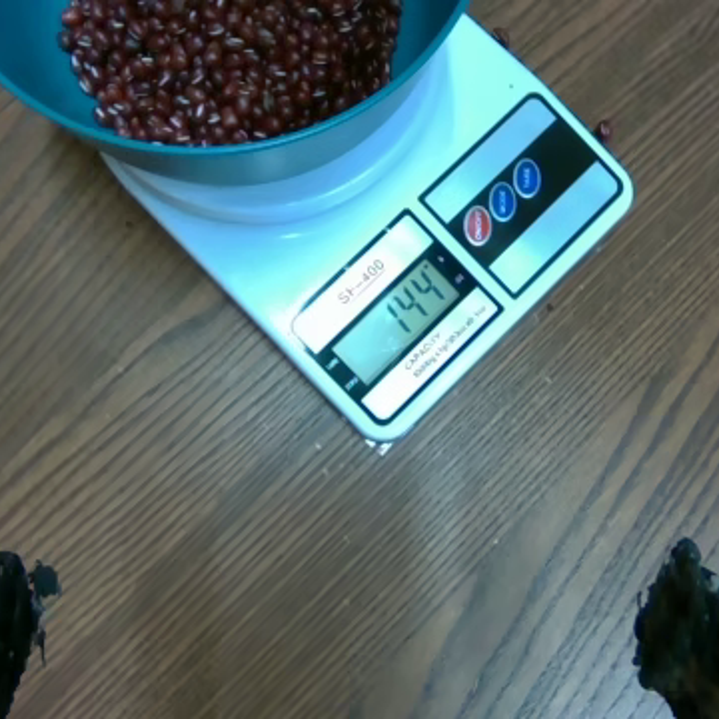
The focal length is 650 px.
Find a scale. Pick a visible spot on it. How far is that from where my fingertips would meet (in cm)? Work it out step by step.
Where the fingertips would meet: pixel (345, 590), depth ≈ 9.5 cm
Scale: pixel (386, 258), depth ≈ 25.5 cm
Ahead = object depth − fingertip depth = 25.5 − 9.5 = 16.0 cm
Right of the fingertips ≈ 1.4 cm
Down from the fingertips ≈ -7.4 cm
Distance = √(ahead² + right² + down²) = √(16.0² + 1.4² + (-7.4)²) = 17.7 cm
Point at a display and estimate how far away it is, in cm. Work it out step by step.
Position in the image: (410, 308)
Edges: (347, 366), (444, 277)
Span in pixels = √((444 − 347)² + (366 − 277)²) = 132 px
True span ≈ 5.2 cm
Depth = focal length × true span ÷ span in pixels = 650 × 5.2 ÷ 132 = 25.6 cm
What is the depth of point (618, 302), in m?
0.273
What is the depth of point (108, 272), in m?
0.275
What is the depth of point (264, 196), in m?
0.239
